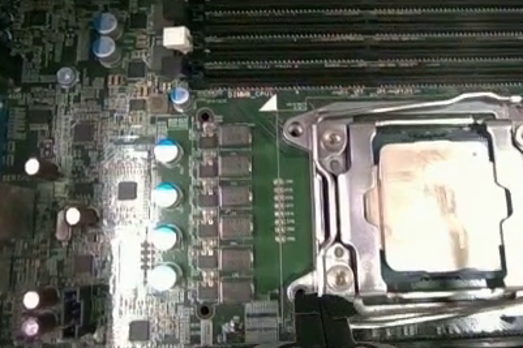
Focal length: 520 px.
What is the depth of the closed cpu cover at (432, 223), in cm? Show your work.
Actual span ≈ 7.5 cm
Opposite edges: (424, 101), (440, 320)
Span in the image = √((440 − 424)² + (320 − 101)²) = 220 px
Distance from the camera = focal length × actual span / span in the image = 520 × 7.5 / 220 = 17.7 cm
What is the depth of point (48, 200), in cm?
17.7
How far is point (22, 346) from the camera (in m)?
0.165
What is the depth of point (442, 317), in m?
0.172
